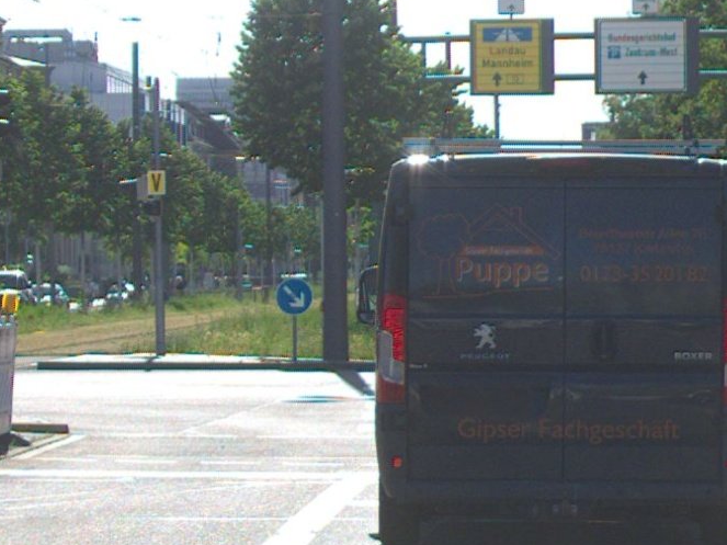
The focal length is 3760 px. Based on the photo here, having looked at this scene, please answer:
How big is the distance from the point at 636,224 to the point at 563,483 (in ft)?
4.68

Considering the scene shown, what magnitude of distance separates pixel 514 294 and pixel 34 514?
4.73 m

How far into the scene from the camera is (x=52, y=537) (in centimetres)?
2141

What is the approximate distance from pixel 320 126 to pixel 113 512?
4501 centimetres

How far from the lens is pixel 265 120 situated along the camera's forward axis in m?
69.6

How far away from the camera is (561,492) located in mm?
19981

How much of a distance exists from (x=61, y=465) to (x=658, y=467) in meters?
10.2

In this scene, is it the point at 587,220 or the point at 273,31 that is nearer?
the point at 587,220

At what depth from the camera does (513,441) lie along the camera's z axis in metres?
20.0

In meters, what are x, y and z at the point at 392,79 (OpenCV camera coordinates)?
(0.52, -3.52, 68.86)

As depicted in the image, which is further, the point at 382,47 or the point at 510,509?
the point at 382,47

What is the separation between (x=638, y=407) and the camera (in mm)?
20019

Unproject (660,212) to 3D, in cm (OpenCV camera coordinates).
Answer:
(159, -32, 2008)

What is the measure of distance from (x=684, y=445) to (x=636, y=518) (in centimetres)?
63

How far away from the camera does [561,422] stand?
65.8ft

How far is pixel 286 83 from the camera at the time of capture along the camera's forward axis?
6957cm

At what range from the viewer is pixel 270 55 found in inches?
2749

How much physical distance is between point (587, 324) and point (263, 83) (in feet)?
163

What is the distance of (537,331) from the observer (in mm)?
20075

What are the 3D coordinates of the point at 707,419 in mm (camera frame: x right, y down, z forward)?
(1843, 779, 20052)
